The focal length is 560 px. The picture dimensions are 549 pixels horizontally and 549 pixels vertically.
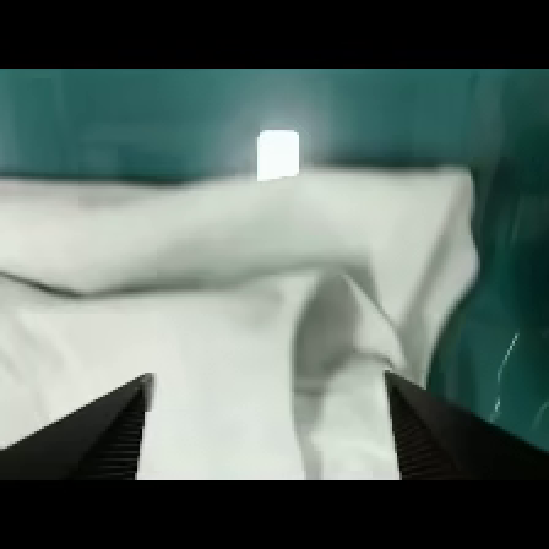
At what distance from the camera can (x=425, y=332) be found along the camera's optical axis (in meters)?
0.263

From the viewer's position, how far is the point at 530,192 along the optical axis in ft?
0.772

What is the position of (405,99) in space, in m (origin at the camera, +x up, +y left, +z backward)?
(0.090, -0.073, -0.245)

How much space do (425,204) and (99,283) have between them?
17.6cm

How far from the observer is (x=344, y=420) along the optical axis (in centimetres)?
28.5

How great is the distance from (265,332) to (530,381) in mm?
122

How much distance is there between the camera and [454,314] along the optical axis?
26.0 centimetres

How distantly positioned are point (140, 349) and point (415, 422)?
18.2cm

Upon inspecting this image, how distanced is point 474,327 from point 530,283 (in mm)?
30

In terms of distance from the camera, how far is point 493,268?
24.9 centimetres

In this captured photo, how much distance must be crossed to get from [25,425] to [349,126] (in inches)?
10.21

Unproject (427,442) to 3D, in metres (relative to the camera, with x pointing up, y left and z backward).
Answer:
(-0.035, -0.049, -0.145)

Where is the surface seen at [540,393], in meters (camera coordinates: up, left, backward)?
(-0.040, -0.136, -0.254)

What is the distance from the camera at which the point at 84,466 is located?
0.410 ft

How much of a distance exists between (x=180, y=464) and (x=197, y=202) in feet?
0.474

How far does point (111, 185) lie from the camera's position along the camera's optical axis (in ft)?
1.011

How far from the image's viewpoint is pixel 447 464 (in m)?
0.135

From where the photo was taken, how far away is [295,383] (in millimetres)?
283
